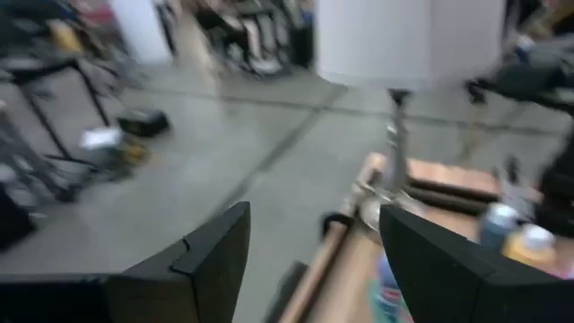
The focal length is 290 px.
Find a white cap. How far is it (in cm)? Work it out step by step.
Pixel: (539, 238)
Edge pixels: (539, 226), (539, 249)
Size in the image = 249 − 226 = 23 px
Physical size ≈ 3.1 cm
Depth = focal length × physical size ÷ size in the image = 290 × 3.1 ÷ 23 = 39.1 cm
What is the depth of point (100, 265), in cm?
175.1
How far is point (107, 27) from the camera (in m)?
4.333
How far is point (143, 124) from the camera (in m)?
2.949
